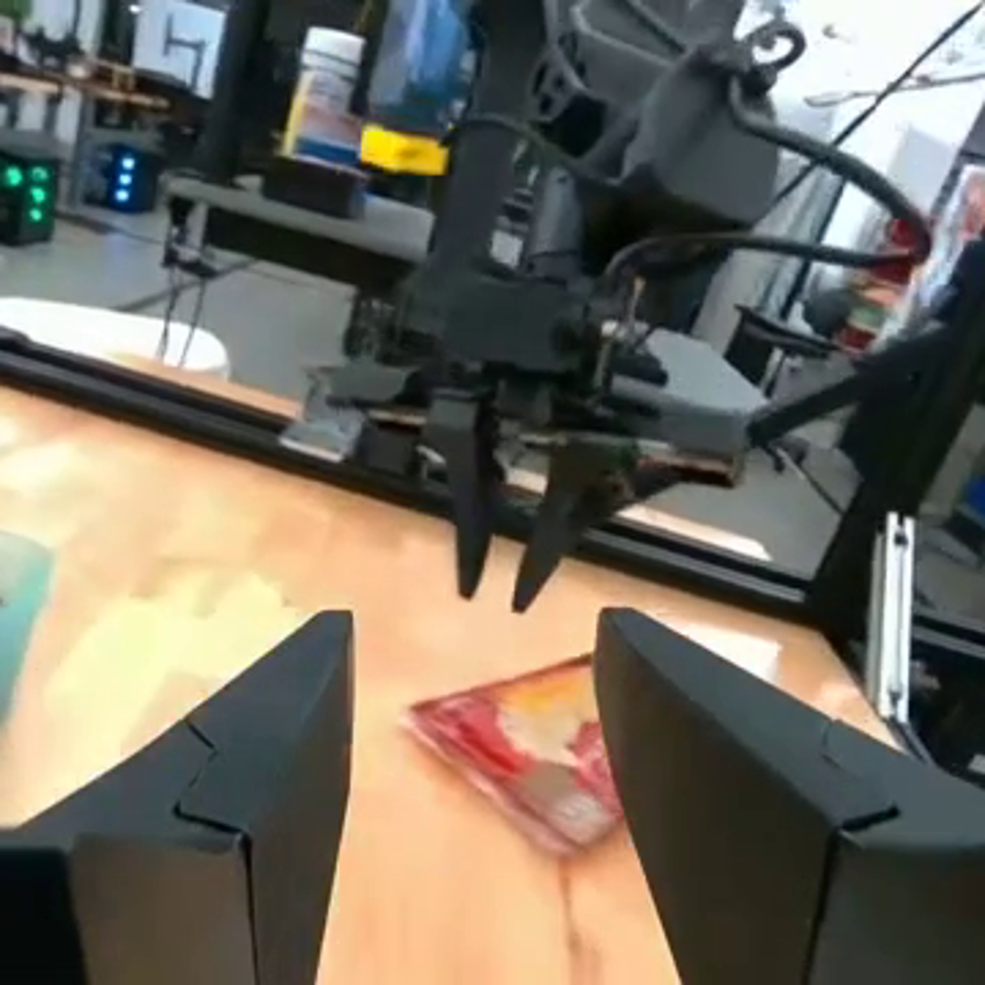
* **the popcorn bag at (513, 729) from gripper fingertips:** 13.6 in
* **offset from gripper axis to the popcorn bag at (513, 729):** right: 1.9 in, down: 7.9 in
